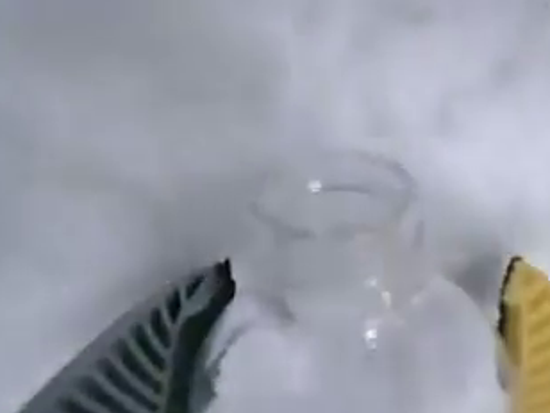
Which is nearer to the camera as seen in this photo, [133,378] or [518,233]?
[133,378]

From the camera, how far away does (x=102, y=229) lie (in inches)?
5.16

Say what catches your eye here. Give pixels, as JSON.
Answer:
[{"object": "clear bottle", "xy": [345, 353]}]

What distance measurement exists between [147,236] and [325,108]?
3.6cm

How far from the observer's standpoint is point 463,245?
0.432 feet

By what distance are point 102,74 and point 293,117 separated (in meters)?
0.030

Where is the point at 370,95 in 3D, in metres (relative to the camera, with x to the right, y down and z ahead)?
(0.015, -0.017, 0.123)

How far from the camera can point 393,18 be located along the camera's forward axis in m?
0.119

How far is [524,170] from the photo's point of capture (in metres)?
0.127

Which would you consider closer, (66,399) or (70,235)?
(66,399)

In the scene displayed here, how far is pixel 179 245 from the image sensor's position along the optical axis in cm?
13.2

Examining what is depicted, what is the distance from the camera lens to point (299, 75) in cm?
12.2

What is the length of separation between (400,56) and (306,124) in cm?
1.8

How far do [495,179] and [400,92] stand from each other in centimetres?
2.1

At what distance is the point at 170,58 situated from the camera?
0.398 feet

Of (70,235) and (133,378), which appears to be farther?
(70,235)

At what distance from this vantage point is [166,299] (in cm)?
11.9

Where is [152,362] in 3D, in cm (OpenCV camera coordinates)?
(-1.6, 2.0, 10.8)
